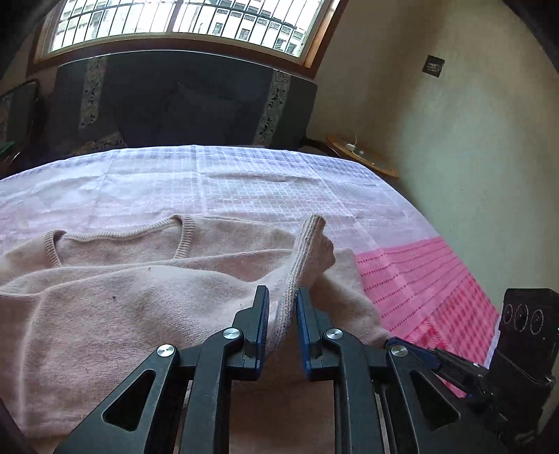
what's the real distance the surface at <184, 196> to the surface at <249, 252>
Answer in centimetres. Return JSON.
=> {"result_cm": 13.2}
How far back from the lens is the surface at <249, 252> (centimetres)? Return JSON.
=> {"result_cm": 20.7}
Ranking the surface at <338, 278> and the surface at <346, 71> by distance from the camera, which comes out farther? Return JSON.
=> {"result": "surface at <346, 71>"}
Next: the surface at <317, 182> or the surface at <144, 300>, which is closer to the camera? Return JSON.
=> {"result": "surface at <144, 300>"}
depth of the surface at <349, 140>
Answer in centimetres. Return JSON.
=> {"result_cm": 140.5}
